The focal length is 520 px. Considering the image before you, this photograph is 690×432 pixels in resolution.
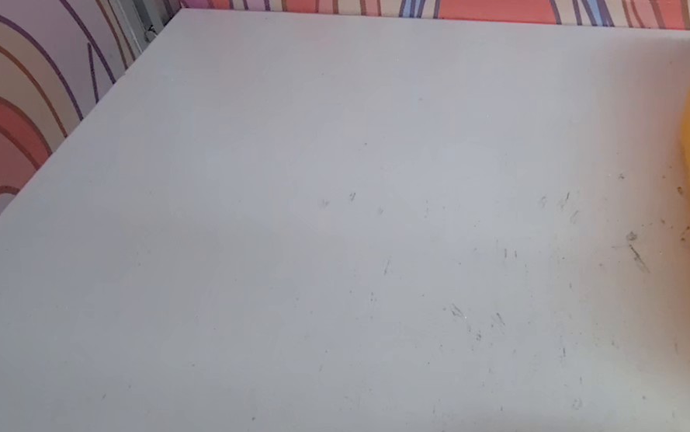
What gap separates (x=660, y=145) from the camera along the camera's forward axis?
0.261 meters

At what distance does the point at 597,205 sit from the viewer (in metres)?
0.236

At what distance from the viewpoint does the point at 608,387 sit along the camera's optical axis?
6.75 inches

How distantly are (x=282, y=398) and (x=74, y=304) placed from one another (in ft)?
0.353

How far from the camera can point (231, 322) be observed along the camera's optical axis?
226 millimetres

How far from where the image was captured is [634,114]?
0.931 ft

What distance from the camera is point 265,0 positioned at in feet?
1.522

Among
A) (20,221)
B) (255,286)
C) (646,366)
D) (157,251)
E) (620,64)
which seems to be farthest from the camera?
(620,64)

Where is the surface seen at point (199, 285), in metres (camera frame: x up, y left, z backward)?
(-0.030, 0.061, -0.244)

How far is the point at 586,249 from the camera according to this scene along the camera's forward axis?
0.717 feet

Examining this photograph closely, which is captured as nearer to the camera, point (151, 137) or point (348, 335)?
point (348, 335)

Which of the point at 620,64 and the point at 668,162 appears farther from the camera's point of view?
the point at 620,64

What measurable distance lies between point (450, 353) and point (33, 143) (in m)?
0.324

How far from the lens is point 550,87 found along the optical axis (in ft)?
1.032

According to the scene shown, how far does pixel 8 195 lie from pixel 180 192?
0.493ft

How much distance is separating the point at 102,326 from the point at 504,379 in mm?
166

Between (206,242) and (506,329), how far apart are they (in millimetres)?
146

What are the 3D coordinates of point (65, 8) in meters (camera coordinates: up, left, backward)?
(0.126, 0.182, -0.424)

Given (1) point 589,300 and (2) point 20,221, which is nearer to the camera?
(1) point 589,300

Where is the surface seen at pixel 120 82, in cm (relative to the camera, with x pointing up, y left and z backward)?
(7.4, 13.5, -37.9)

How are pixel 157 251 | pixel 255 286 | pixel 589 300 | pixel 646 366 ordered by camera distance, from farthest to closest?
pixel 157 251, pixel 255 286, pixel 589 300, pixel 646 366

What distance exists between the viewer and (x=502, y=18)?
16.38 inches
